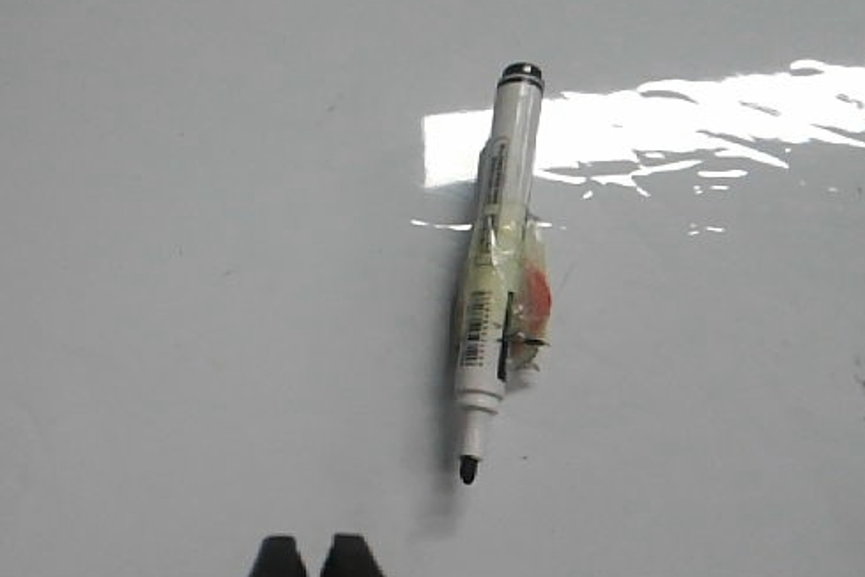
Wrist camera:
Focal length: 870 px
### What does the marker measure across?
17 millimeters.

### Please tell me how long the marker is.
133 millimeters.

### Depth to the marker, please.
257 millimeters.

